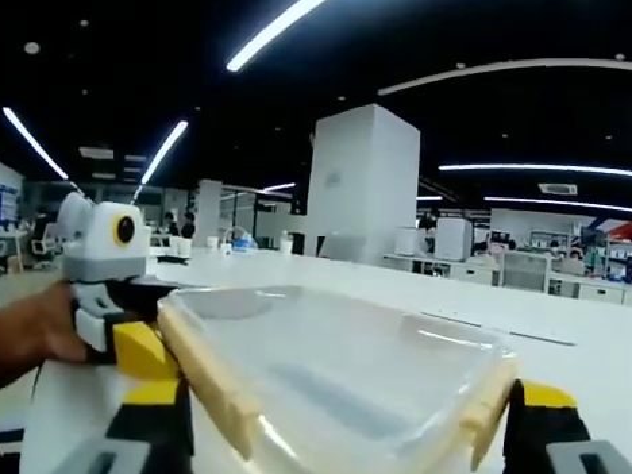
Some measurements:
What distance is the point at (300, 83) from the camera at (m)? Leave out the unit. 3.06
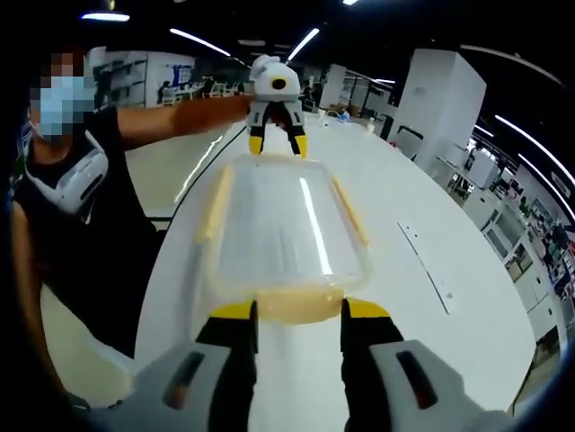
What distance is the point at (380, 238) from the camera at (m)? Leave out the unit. 0.42
